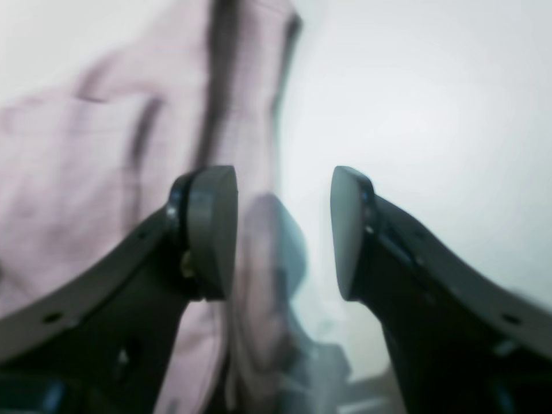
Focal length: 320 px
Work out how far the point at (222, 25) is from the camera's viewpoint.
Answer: The camera is 15.1 cm from the point at (222, 25).
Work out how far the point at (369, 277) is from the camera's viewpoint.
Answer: The camera is 8.3 cm from the point at (369, 277).
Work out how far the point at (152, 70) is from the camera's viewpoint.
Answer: The camera is 17.2 cm from the point at (152, 70).
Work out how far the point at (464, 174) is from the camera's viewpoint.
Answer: The camera is 10.6 cm from the point at (464, 174).
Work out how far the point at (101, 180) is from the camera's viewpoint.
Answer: The camera is 17.8 cm from the point at (101, 180).
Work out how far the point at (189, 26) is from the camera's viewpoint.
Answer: The camera is 15.8 cm from the point at (189, 26).
